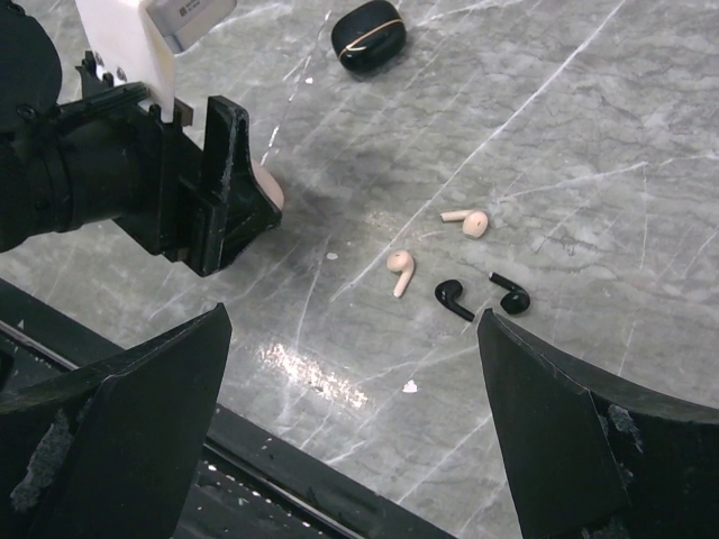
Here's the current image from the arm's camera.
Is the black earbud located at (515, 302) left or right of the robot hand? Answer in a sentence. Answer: With the gripper as reference, the black earbud located at (515, 302) sits to the right.
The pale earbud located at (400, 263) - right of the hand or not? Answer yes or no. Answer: Yes.
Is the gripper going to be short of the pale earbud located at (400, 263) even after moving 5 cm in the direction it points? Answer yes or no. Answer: Yes.
